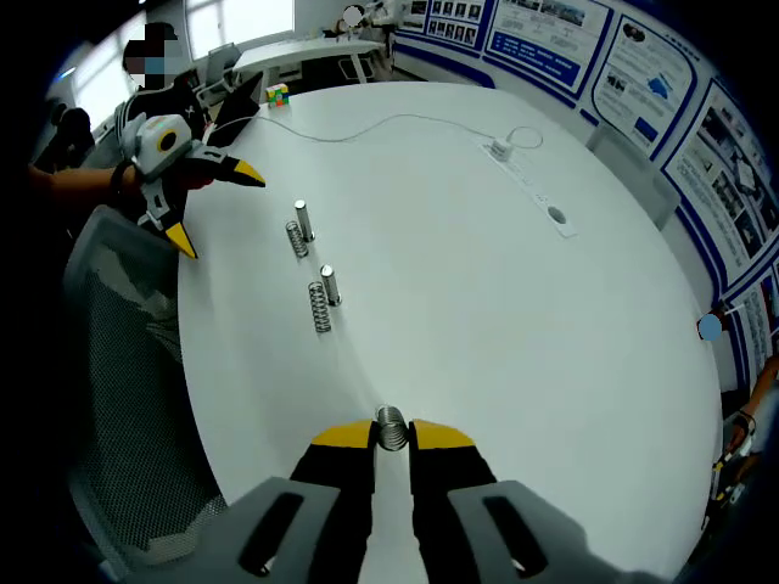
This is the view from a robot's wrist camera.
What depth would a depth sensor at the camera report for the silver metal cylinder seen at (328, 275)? 0.210 m, roughly.
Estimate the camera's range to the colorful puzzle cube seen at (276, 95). Somewhere near 0.464 m.
